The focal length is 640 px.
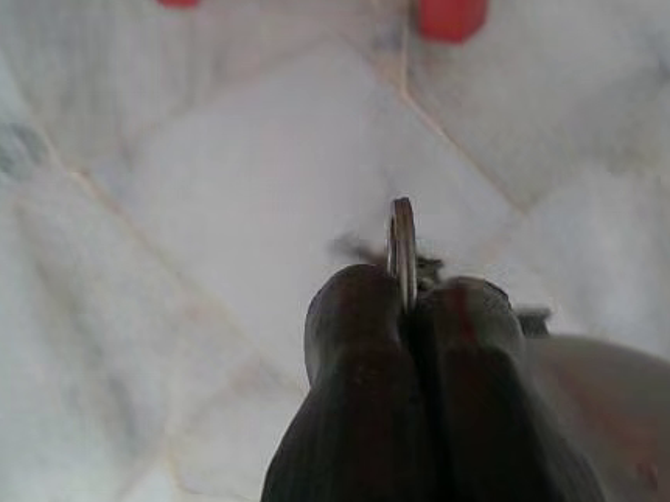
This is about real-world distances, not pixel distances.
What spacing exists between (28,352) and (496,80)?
0.56 m

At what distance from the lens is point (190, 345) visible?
0.64 metres

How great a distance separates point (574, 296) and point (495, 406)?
1.970 ft

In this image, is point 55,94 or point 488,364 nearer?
point 488,364

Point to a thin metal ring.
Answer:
(400, 246)

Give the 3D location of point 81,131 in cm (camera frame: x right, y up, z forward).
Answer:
(-25.9, 12.1, 65.9)

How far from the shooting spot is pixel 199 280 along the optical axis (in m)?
0.64

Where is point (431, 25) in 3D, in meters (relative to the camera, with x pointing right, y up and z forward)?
(0.092, 0.213, 0.603)

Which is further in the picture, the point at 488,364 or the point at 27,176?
the point at 27,176

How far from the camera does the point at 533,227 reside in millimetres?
622

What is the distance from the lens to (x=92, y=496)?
0.65 meters

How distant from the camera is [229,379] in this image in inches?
25.18

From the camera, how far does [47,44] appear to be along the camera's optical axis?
665 millimetres

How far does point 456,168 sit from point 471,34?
131 millimetres

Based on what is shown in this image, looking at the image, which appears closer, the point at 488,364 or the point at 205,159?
the point at 488,364

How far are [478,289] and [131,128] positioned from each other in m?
0.62

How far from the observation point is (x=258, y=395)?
0.64 meters

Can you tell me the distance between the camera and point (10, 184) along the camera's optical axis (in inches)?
26.16
